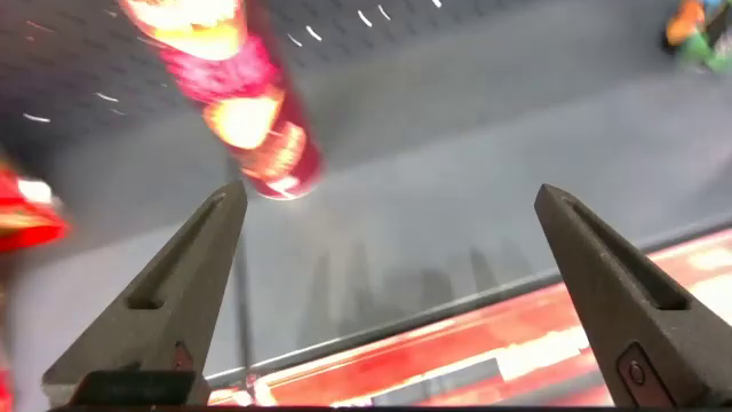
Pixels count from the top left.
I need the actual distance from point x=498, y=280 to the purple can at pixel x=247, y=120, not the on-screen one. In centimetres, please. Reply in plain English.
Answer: Roughly 19.3 centimeters.
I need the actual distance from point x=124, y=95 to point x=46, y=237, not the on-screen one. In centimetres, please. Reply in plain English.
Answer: Roughly 15.5 centimeters.
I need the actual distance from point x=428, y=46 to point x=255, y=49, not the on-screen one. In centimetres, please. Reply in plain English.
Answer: Roughly 23.5 centimeters.
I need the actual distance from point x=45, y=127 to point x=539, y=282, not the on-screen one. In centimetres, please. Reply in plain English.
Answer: Roughly 49.9 centimeters.
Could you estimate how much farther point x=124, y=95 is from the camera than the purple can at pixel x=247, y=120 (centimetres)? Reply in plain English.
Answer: Around 13.7 centimeters, I think.
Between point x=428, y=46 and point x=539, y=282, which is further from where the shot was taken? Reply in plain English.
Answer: It would be point x=428, y=46.
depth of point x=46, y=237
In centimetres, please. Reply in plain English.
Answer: The camera is 33.6 centimeters from point x=46, y=237.
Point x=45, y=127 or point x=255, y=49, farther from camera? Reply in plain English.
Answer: Point x=45, y=127 is further away.
